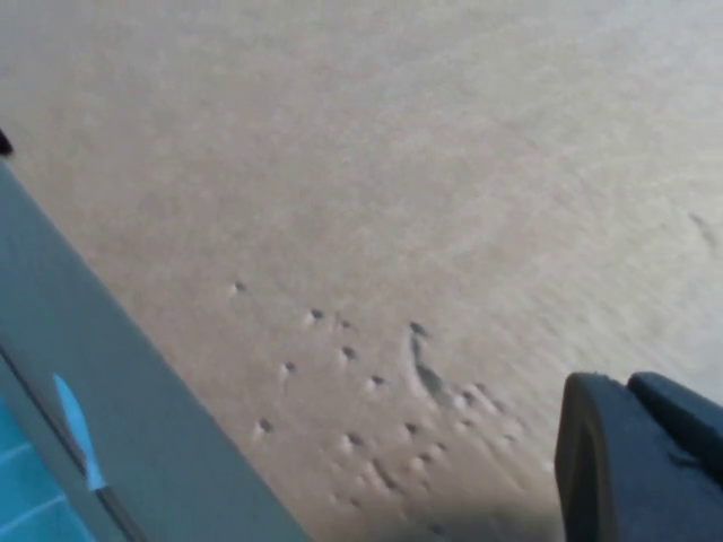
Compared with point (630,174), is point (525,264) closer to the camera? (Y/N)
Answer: Y
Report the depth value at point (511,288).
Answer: 6.5 inches
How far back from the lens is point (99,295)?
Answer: 6.2 inches
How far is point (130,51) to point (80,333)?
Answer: 3.3 inches
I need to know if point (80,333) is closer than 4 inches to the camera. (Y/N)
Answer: N
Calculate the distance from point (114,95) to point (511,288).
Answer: 4.6 inches
